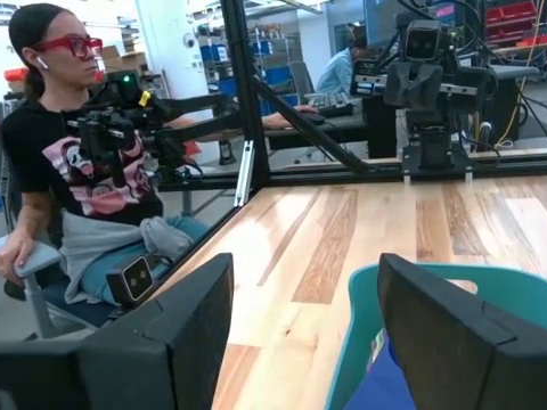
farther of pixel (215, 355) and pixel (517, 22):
Pixel (517, 22).
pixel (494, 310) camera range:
7.0 cm.
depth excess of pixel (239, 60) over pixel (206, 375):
65.7 cm.
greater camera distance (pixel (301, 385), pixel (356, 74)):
Pixel (356, 74).
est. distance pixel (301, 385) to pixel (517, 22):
439.1 cm.
